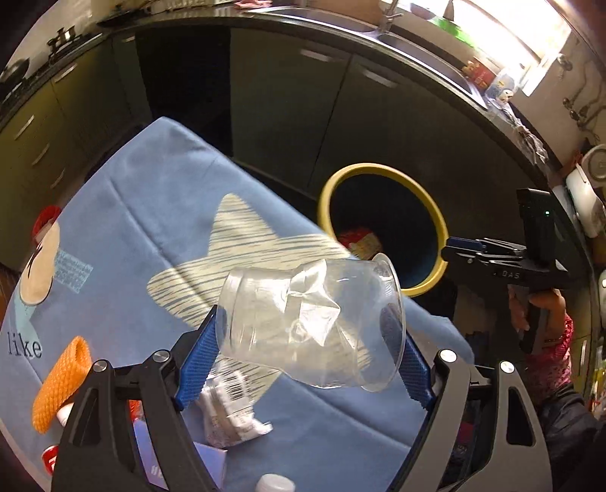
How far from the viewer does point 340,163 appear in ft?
2.618

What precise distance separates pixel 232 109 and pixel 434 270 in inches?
34.91

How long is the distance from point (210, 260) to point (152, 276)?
6.5 cm

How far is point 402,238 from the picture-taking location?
17.65 inches

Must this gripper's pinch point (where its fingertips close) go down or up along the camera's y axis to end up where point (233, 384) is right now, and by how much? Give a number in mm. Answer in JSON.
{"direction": "down", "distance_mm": 76}

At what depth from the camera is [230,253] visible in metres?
0.223

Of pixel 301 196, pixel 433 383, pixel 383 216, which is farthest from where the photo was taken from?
pixel 301 196

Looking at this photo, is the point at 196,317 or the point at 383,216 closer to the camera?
the point at 196,317

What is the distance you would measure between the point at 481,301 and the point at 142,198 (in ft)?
5.169

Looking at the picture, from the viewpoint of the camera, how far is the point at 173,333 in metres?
0.183

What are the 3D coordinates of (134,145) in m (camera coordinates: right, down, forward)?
(-0.219, -0.137, 0.227)

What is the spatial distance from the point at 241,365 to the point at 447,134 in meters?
0.700

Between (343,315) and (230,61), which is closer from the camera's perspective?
(343,315)

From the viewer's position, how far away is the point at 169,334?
0.595ft

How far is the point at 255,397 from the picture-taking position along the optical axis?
176 millimetres

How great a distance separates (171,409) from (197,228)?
206 millimetres

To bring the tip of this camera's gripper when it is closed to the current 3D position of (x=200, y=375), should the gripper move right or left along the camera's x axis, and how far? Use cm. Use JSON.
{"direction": "left", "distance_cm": 3.8}

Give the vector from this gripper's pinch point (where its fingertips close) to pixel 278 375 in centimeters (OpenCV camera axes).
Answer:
(-2.0, 7.8, 5.7)

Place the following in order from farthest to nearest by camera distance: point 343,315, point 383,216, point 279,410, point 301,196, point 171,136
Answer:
point 301,196
point 383,216
point 171,136
point 279,410
point 343,315

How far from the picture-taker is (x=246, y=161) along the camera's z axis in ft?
3.397

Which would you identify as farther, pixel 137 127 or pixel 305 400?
pixel 137 127

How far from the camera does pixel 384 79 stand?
45.7 cm

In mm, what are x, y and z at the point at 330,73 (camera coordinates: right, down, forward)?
(84, -494, 512)

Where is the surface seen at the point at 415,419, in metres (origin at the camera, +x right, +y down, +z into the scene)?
(0.127, 0.188, 0.184)

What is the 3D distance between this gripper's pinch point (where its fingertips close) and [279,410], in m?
0.120

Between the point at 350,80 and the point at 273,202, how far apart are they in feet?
1.682

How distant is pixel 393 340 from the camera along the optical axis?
8.7 centimetres
